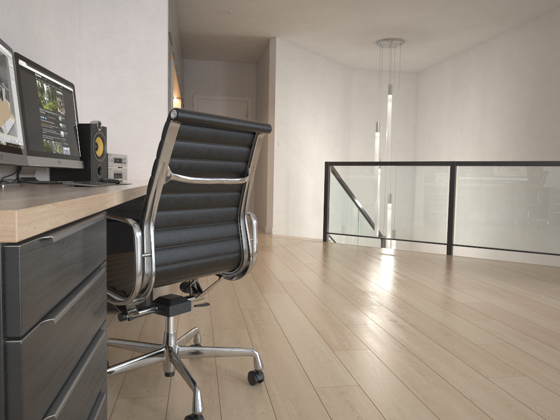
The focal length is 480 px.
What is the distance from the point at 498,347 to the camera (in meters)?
2.33

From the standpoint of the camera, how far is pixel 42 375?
734mm

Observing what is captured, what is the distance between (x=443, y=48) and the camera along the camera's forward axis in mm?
7034

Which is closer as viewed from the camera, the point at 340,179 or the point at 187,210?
the point at 187,210

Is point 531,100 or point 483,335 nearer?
point 483,335

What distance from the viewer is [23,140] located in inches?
76.3

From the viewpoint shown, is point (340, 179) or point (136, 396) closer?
point (136, 396)

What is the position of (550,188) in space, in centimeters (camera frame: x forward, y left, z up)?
(464, -259, 21)

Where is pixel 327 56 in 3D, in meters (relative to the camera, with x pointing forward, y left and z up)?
(7.61, -0.75, 2.41)

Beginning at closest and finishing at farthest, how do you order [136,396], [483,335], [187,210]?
[187,210] < [136,396] < [483,335]

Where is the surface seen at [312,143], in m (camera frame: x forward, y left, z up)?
(7.51, -0.50, 1.04)

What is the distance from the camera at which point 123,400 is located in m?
1.72

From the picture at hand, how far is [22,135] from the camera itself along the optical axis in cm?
194

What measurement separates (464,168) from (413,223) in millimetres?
812

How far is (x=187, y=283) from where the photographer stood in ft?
6.54

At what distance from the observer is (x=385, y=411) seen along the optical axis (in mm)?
1670

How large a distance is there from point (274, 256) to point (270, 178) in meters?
2.10

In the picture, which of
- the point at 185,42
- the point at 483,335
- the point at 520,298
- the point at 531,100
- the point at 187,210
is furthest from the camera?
the point at 185,42

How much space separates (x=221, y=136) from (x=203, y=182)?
0.18 meters

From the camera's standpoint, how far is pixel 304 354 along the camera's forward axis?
2199 millimetres

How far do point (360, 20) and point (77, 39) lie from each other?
3.60m

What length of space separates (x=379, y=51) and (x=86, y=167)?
5635mm

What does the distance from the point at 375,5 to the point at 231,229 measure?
4.38m
